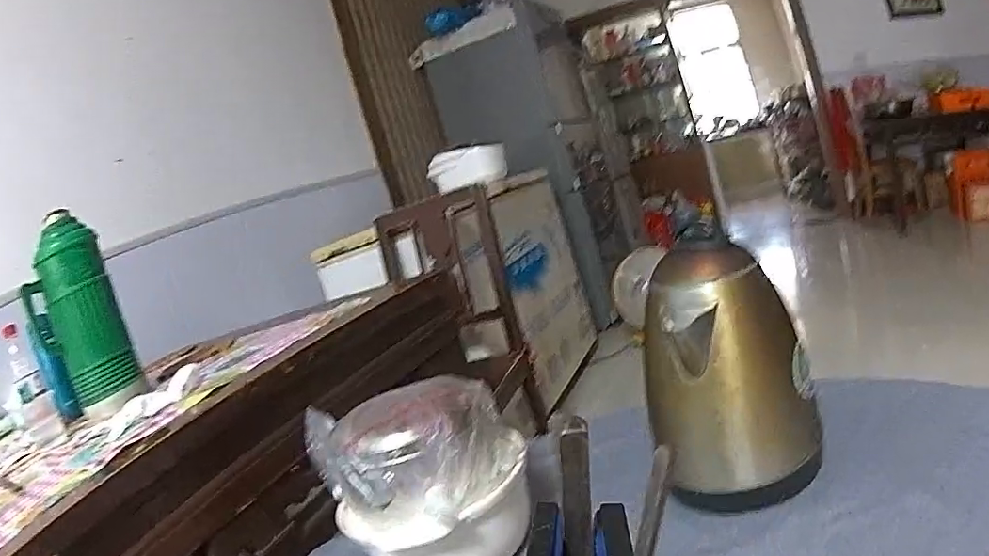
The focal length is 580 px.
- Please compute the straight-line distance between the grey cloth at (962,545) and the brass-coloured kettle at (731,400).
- 8.5 inches
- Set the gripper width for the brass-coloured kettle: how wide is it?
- 5.3 inches
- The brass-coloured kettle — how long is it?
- 8.9 inches
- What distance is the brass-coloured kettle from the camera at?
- 17.2 inches
